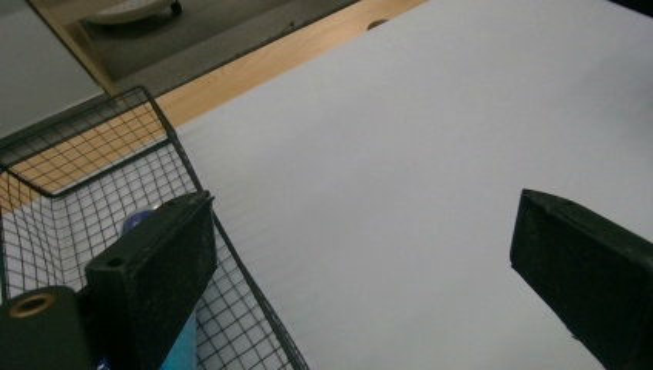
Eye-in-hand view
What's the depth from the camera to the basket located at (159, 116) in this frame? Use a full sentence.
Along the camera's viewing axis, the basket located at (159, 116) is 32.4 cm out.
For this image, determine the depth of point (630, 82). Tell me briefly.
In camera coordinates, point (630, 82) has a depth of 37.6 cm.
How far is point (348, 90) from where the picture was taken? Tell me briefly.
Point (348, 90) has a depth from the camera of 40.6 cm.
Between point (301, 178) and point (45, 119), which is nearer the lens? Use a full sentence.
Looking at point (45, 119) and point (301, 178), the camera sits closer to point (301, 178).
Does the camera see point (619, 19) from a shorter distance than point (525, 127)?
No
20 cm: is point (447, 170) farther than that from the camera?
Yes
